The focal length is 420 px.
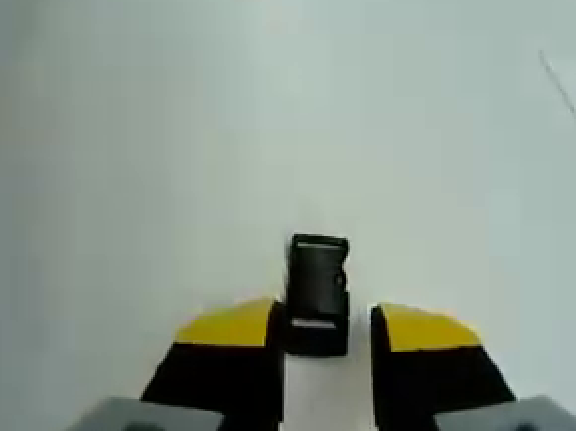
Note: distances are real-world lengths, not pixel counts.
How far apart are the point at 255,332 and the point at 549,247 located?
0.474 ft

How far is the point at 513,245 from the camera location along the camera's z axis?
0.167 m

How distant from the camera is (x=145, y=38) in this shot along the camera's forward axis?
0.187 metres

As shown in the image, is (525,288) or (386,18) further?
(386,18)

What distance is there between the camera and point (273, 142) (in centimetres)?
17.2

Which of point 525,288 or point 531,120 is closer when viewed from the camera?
point 525,288

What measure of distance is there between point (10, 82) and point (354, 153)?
167 mm

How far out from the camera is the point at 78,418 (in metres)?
0.114

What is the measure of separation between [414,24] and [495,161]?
102mm

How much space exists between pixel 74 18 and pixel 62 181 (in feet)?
0.332

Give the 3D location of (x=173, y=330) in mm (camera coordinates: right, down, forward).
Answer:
(-38, 40, 134)

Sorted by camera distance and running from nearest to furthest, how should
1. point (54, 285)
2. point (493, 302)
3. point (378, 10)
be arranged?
point (54, 285) → point (493, 302) → point (378, 10)

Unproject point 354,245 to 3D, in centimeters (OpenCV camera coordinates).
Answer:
(2.5, 1.2, 15.7)

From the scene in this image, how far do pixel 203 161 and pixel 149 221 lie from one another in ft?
0.107

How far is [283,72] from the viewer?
190 mm

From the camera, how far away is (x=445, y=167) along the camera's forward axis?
0.180 metres

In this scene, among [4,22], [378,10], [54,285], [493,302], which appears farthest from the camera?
[378,10]

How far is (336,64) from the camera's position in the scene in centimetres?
19.9

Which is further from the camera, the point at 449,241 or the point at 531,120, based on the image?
the point at 531,120

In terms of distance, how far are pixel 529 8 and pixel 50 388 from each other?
1.260 ft

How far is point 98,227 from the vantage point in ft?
0.473

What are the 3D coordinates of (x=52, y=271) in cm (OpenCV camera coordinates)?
(-8.4, 2.4, 13.4)

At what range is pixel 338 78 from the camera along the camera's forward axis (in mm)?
195
